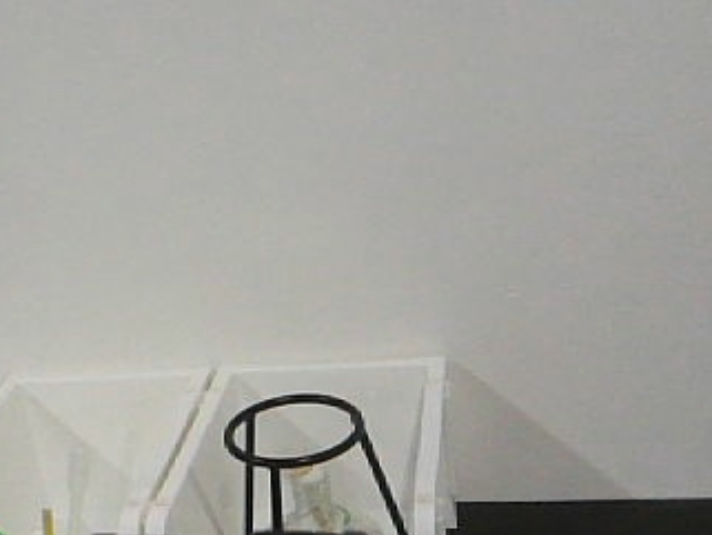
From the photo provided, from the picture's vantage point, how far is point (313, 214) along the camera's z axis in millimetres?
707

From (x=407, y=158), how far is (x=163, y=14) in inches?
6.82

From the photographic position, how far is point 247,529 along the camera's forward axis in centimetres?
69.1

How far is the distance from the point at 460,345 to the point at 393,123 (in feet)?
0.501

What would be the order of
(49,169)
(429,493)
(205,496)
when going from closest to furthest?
(429,493), (205,496), (49,169)

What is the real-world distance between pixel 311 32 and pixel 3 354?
0.319 m

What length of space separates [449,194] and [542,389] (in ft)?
0.477

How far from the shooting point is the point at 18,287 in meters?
0.746

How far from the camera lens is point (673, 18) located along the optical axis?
2.129ft

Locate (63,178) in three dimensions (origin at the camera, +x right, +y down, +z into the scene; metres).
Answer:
(-0.193, -0.059, 0.715)

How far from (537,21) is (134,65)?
0.242 metres

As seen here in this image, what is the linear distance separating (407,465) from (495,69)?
246 mm

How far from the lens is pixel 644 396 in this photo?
72.9 cm

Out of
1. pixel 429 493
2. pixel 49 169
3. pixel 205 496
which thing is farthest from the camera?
pixel 49 169

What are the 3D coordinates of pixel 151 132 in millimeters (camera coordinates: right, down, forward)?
(-130, -87, 698)

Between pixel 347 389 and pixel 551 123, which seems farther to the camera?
pixel 347 389

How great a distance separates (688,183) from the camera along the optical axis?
68.0 cm

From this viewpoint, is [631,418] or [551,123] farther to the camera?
[631,418]

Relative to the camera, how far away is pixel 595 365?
725mm

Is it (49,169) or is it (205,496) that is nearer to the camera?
(205,496)

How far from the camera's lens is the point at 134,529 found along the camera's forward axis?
1.895 feet

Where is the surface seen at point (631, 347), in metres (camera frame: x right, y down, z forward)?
(0.171, 0.051, 0.719)

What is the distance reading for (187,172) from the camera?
705 mm
